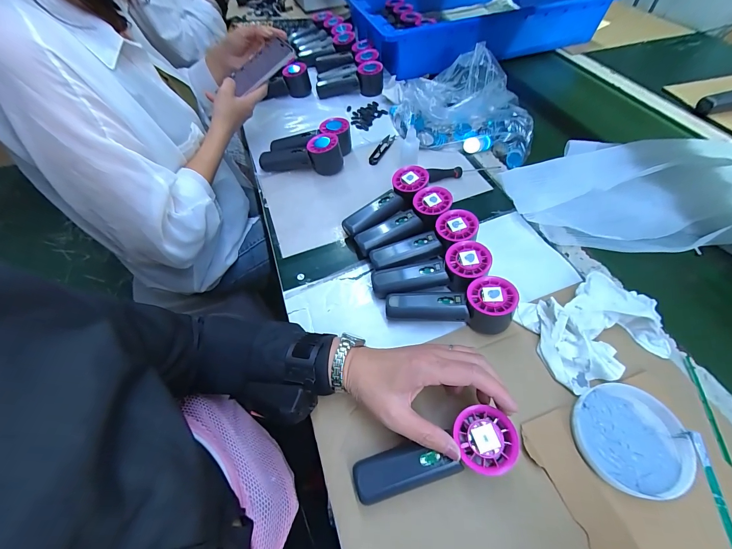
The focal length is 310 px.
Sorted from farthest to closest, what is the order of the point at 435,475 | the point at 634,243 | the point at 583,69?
the point at 583,69 > the point at 634,243 > the point at 435,475

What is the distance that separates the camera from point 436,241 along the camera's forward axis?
43.4 cm

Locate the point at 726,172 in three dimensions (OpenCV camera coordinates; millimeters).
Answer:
(555, -157, 474)

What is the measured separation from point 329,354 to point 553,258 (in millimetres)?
351

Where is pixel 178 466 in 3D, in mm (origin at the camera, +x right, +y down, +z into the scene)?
(-128, 131, 211)

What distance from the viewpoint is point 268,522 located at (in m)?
0.339

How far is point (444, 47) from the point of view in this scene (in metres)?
0.730

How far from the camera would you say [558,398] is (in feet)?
1.130

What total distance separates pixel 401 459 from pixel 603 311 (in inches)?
11.77

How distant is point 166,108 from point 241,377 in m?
0.423

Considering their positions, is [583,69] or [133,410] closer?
[133,410]

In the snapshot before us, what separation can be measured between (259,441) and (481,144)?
62.0 centimetres

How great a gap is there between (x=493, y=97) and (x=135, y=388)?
0.709 metres

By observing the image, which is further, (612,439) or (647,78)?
(647,78)

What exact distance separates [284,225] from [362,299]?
198 millimetres

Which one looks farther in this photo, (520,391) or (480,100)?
(480,100)

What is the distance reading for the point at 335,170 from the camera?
594 millimetres

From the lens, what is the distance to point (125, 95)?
0.405 meters

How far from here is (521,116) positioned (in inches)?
24.22

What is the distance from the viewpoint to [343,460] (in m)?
0.321

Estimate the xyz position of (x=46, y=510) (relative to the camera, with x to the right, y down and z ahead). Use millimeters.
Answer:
(-143, 106, 138)

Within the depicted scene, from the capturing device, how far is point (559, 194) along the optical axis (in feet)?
1.616

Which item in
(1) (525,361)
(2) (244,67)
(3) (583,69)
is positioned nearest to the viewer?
(1) (525,361)
